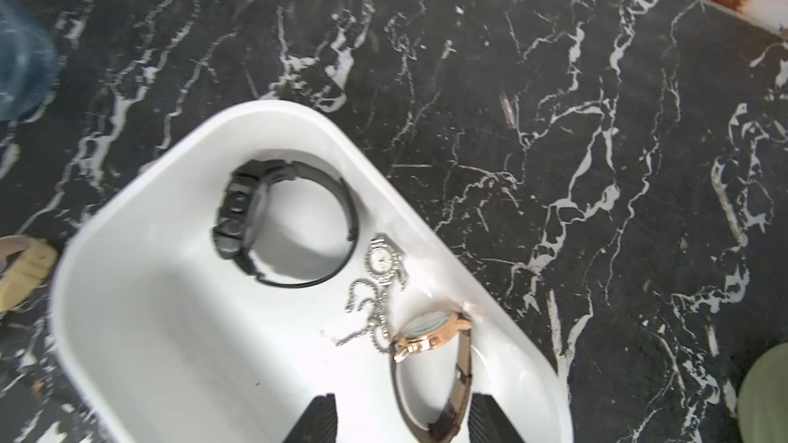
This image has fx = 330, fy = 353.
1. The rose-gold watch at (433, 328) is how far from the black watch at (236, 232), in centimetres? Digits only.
12.2
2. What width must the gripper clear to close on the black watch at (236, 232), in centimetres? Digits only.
8.4
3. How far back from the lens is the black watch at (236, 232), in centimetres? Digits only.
18.1
